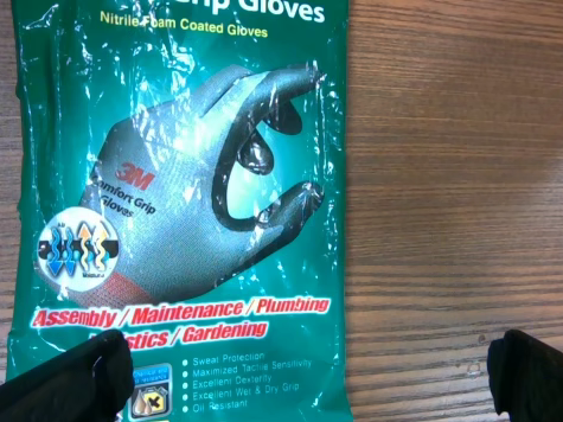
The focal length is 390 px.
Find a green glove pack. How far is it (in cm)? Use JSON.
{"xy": [181, 93], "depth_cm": 15.3}
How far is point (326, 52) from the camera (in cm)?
17.0
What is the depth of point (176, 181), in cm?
15.4
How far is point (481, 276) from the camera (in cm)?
20.6
